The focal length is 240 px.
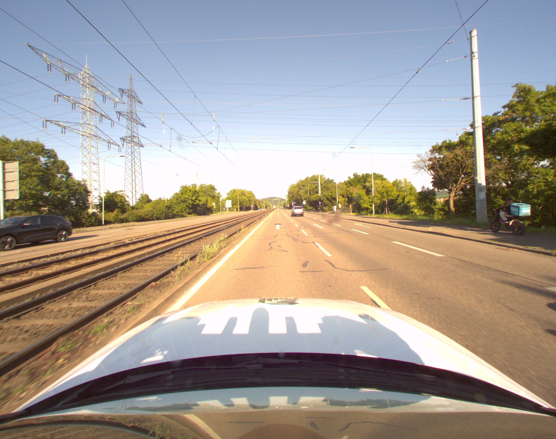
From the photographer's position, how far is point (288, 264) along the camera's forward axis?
658 cm

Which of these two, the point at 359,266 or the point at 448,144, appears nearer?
the point at 359,266

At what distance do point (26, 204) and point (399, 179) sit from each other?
81655mm

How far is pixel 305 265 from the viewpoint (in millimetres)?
6326

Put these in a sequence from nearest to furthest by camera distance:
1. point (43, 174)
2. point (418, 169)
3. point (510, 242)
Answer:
point (510, 242) → point (418, 169) → point (43, 174)

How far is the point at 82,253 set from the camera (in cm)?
975

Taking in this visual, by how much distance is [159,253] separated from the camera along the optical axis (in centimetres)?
873

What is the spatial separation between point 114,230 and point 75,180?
17343mm

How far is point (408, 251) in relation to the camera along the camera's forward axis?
8.00 metres

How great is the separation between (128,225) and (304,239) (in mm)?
26440

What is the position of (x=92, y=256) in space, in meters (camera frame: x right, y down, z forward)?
(-7.10, 1.38, 9.24)

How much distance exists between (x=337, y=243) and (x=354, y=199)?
31304 mm

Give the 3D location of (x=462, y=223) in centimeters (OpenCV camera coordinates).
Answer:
(1143, 24, 1512)

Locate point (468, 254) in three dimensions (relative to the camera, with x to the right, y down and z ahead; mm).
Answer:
(5677, 1029, 7331)

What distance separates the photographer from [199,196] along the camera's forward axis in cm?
6033

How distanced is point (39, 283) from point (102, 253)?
4.89 m

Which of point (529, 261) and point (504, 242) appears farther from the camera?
point (504, 242)

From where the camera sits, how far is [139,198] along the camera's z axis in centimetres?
6842

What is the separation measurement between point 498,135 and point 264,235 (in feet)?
50.9

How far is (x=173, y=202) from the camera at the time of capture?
47.4 meters

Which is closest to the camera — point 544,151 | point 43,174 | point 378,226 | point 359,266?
point 359,266

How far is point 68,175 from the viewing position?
111 feet

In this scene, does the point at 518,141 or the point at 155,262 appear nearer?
the point at 155,262
